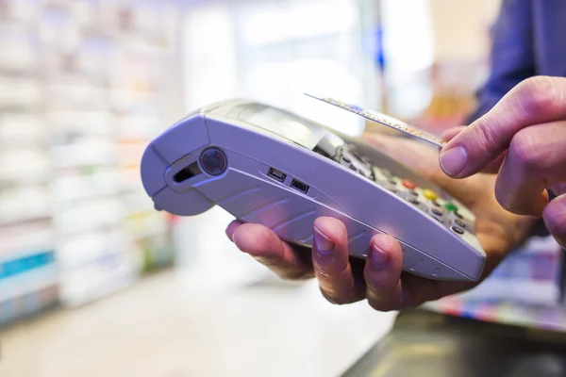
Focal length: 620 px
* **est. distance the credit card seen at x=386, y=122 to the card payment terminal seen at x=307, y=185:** 0.053 meters
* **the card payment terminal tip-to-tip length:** 0.185 meters
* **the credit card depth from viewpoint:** 0.322 meters
